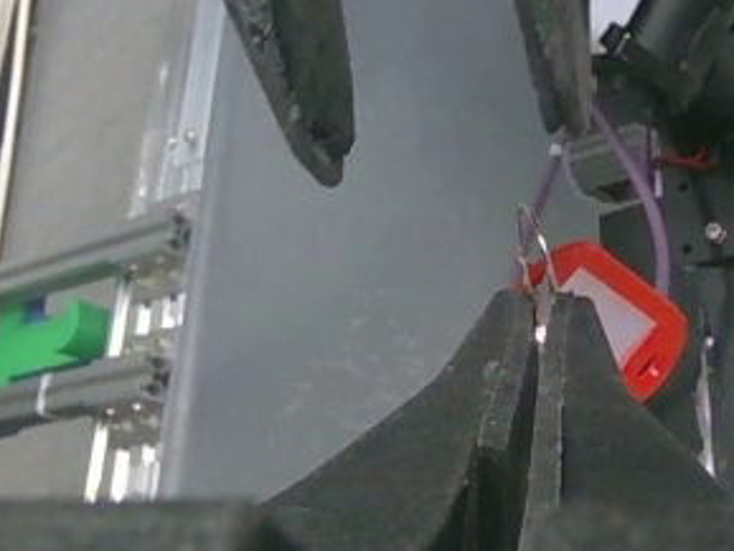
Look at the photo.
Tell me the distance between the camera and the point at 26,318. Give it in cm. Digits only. 103.7
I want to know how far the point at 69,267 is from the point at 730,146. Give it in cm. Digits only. 58.7
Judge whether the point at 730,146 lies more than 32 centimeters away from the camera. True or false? True
